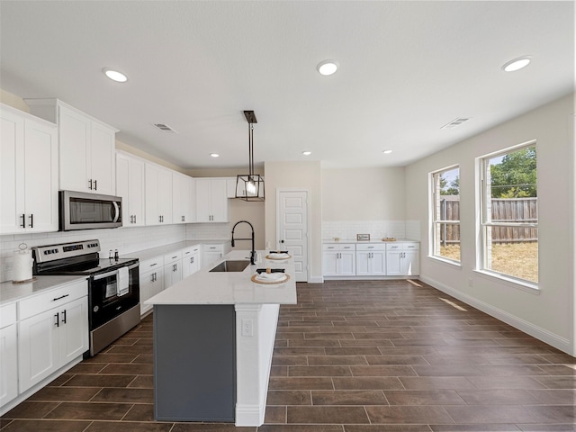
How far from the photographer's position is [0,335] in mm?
1729

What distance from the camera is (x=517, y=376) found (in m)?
2.20

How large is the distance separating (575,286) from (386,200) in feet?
12.6

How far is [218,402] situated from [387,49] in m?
2.77

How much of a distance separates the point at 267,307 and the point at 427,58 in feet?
8.03

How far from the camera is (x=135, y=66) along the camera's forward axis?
1.92 meters

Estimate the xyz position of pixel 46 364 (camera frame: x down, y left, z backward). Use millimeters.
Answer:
(1249, 2027, -2070)

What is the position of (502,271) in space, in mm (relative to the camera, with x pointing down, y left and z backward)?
(771, -2991, -3439)

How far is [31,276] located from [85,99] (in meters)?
1.75

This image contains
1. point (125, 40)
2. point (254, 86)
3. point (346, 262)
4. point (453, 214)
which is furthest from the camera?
point (346, 262)

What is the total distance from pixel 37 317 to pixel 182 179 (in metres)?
3.54

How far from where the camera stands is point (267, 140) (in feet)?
12.6

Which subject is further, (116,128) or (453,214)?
(453,214)

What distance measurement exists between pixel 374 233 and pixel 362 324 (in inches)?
127

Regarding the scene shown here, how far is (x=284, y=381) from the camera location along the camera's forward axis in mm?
2164

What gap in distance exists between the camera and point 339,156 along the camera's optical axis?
4.87 meters

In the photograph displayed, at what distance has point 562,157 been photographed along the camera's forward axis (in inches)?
100

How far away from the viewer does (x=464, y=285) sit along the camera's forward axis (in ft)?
13.3

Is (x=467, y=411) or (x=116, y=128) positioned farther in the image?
(x=116, y=128)

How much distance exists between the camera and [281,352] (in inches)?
103

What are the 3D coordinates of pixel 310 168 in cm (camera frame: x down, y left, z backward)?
(-102, -48, -532)

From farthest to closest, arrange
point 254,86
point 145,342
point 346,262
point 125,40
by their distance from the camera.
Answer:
point 346,262 → point 145,342 → point 254,86 → point 125,40

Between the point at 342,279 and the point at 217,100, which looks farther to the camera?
the point at 342,279
